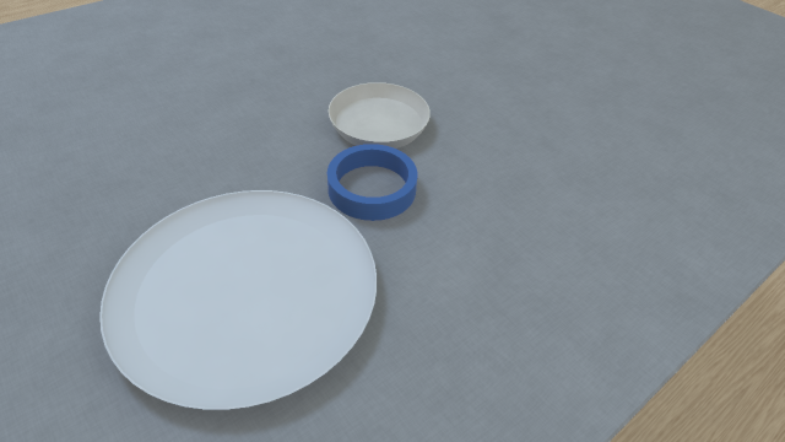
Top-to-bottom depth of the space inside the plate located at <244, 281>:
13mm
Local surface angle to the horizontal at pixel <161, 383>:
27°
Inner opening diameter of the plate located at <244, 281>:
228mm
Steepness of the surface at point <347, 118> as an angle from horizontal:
0°
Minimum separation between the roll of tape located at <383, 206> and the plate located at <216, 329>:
15mm
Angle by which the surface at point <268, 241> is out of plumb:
90°
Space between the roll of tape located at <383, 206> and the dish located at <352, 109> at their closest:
10mm
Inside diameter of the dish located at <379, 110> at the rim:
120mm
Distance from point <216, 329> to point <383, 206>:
194mm
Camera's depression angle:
46°
